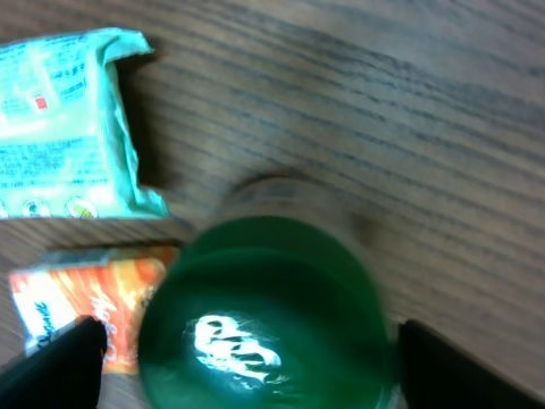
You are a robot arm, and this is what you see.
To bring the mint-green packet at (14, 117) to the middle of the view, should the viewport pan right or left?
left
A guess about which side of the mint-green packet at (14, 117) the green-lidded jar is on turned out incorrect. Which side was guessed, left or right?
left
